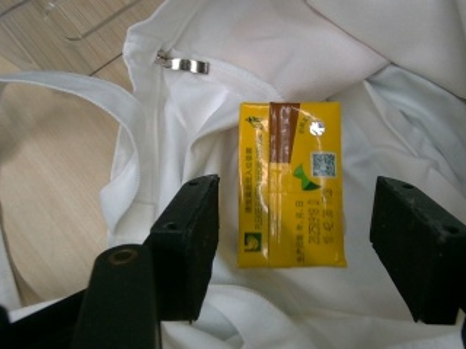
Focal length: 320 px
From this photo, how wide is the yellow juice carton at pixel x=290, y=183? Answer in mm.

Approx. 37 millimeters.

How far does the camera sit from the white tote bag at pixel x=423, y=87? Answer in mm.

Approx. 199 millimeters.

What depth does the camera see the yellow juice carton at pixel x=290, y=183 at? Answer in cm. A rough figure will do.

Approx. 11 centimeters.

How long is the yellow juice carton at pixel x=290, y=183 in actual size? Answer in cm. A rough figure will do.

Approx. 6 centimeters.

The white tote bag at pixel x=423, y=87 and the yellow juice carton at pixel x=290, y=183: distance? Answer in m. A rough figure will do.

Approx. 0.14 meters.

